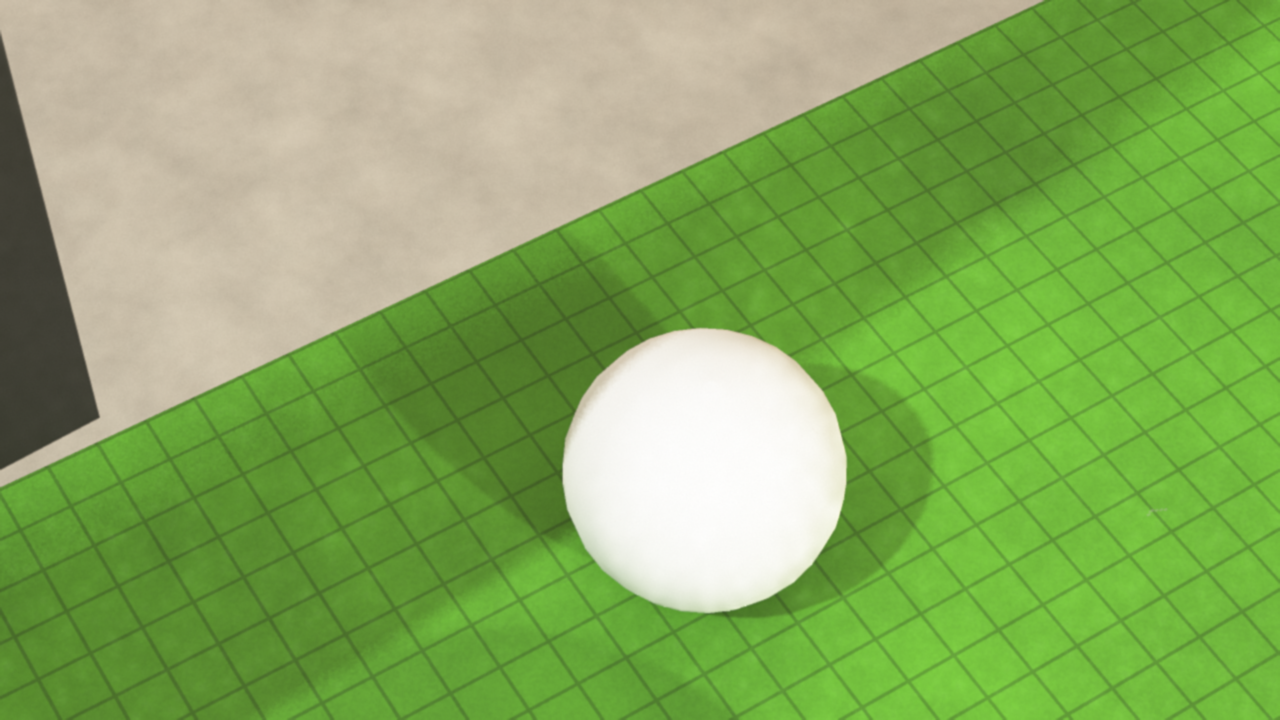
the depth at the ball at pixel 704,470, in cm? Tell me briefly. Roughly 40 centimeters.
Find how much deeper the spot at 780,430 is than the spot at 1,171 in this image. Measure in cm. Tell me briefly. 13 centimeters, approximately.
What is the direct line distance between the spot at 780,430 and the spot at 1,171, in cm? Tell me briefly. Looks like 16 centimeters.
